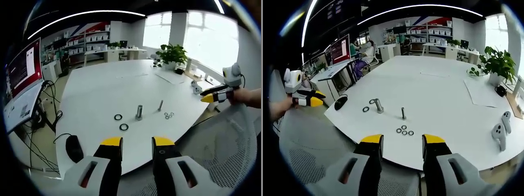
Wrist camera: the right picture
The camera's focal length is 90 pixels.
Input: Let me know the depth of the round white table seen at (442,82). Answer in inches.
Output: Estimated at 20 inches.
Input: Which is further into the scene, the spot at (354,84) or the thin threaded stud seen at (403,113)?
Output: I think the spot at (354,84).
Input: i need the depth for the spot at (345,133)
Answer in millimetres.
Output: I'd estimate 297 millimetres.
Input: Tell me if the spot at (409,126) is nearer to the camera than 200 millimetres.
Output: no
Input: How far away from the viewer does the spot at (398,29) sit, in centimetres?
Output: 323 centimetres, roughly.
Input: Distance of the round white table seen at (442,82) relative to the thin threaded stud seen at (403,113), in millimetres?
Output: About 363 millimetres, straight-line.
